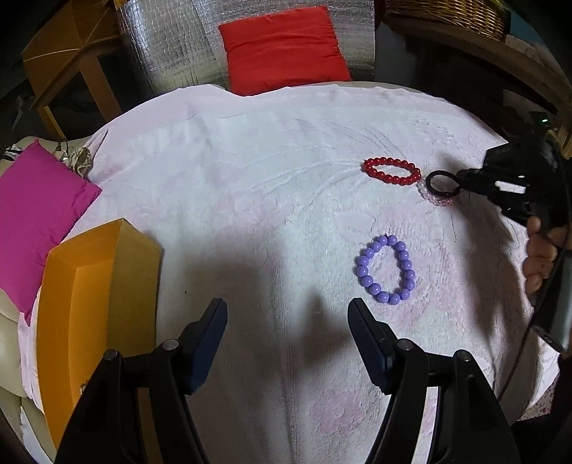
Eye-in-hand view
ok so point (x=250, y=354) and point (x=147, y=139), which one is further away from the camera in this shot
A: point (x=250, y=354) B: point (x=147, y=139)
B: point (x=147, y=139)
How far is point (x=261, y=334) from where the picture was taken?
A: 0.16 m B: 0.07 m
A: 0.16 m
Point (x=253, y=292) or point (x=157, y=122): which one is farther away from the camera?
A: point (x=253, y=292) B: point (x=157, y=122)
B: point (x=157, y=122)
